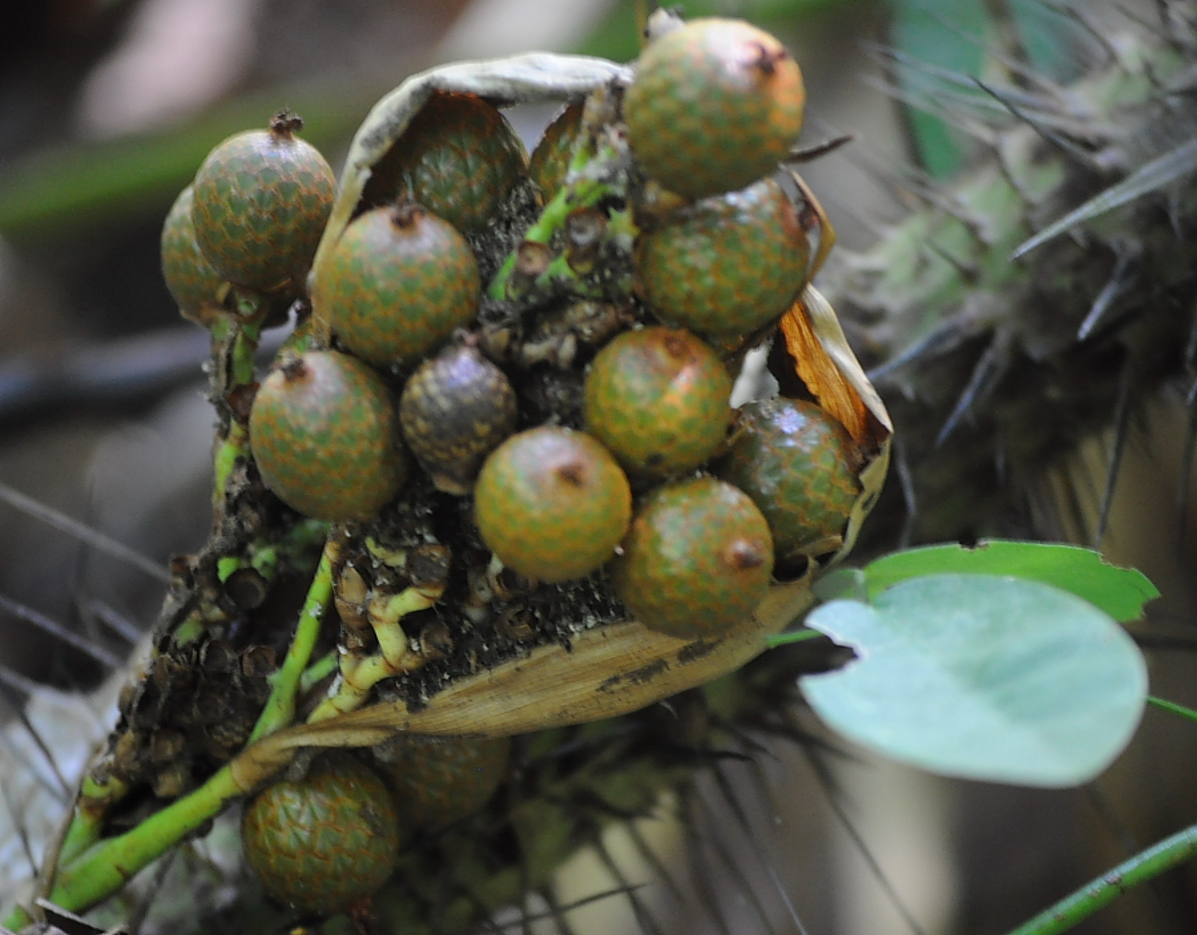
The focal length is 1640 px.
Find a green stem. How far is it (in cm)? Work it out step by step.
Position in the image: (137, 846)
Edge pixels: (7, 926), (233, 782)
Apparent span = sqrt((233 - 7)^2 + (926 - 782)^2) = 268 px
True span ≈ 3.6 cm
Distance from the camera = focal length * true span / apparent span = 1640 * 3.6 / 268 = 22.0 cm
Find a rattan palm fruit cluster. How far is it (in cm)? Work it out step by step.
Position in the image: (507, 402)
Edge pixels: (248, 847), (733, 23)
Apparent span = sqrt((733 - 248)^2 + (847 - 23)^2) = 956 px
True span ≈ 10.9 cm
Distance from the camera = focal length * true span / apparent span = 1640 * 10.9 / 956 = 18.7 cm
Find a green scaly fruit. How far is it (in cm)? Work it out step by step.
Position in the image: (713, 107)
Edge pixels: (643, 166), (784, 47)
Apparent span = sqrt((784 - 643)^2 + (166 - 47)^2) = 185 px
True span ≈ 1.9 cm
Distance from the camera = focal length * true span / apparent span = 1640 * 1.9 / 185 = 16.8 cm
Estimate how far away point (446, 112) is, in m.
0.20
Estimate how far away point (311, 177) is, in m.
0.20
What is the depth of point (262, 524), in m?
0.22
